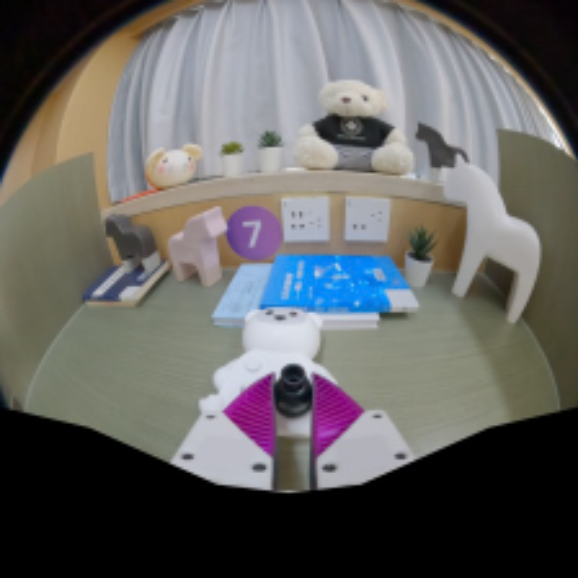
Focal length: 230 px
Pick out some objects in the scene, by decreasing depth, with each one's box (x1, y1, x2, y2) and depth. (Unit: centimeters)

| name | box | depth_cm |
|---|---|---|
| small potted plant | [222, 142, 243, 178] | 47.1 |
| small potted plant | [258, 132, 284, 173] | 42.6 |
| white plush toy | [144, 144, 204, 191] | 42.0 |
| white wall socket | [281, 196, 330, 243] | 40.9 |
| dark blue book | [83, 263, 168, 304] | 40.8 |
| dark gray horse figurine | [106, 214, 157, 261] | 39.7 |
| pink horse figurine | [168, 206, 227, 286] | 39.3 |
| white wall socket | [343, 196, 390, 243] | 39.1 |
| white plush toy | [294, 80, 413, 175] | 37.9 |
| light blue book | [212, 263, 271, 328] | 37.5 |
| blue book | [261, 255, 418, 312] | 36.4 |
| small potted plant | [405, 227, 436, 286] | 35.9 |
| dark gray horse figurine | [415, 124, 470, 168] | 35.3 |
| white plush toy | [199, 307, 335, 436] | 22.4 |

